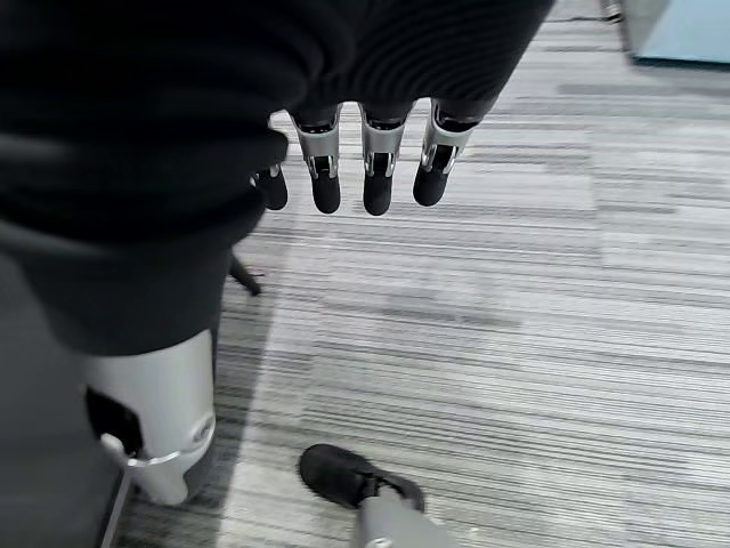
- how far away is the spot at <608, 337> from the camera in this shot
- 554 millimeters
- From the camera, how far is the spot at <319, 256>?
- 661 millimeters
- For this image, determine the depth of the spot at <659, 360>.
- 534 millimeters
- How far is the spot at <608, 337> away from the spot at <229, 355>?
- 605 millimeters
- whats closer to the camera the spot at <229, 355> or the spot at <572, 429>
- the spot at <572, 429>
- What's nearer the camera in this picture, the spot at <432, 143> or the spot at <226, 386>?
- the spot at <432, 143>
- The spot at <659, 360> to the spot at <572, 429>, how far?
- 172 millimeters
